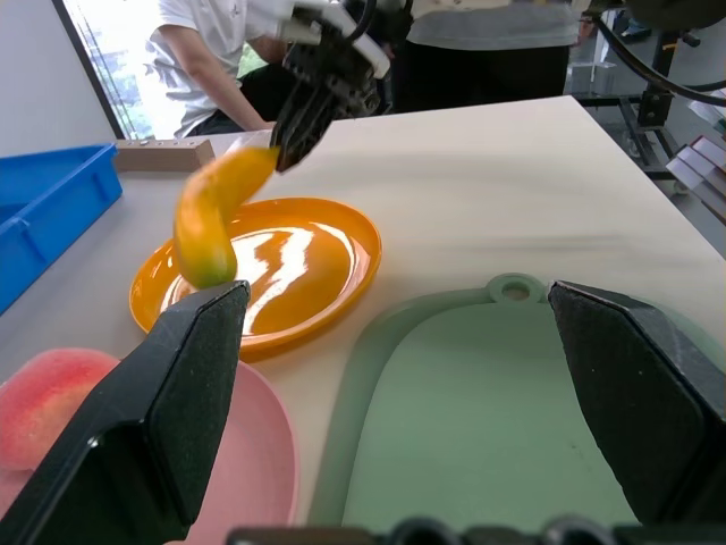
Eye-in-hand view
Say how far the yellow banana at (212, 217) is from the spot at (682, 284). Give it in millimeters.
Around 309 mm, point to point.
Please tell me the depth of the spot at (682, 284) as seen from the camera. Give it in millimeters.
About 295 mm from the camera.
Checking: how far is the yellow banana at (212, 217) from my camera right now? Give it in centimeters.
Estimated at 27.6 cm.
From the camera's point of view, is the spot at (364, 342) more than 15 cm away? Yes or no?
yes
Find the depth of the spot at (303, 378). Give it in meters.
Estimated at 0.274 m.
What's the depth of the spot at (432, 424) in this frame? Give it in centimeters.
That's 23.3 cm.
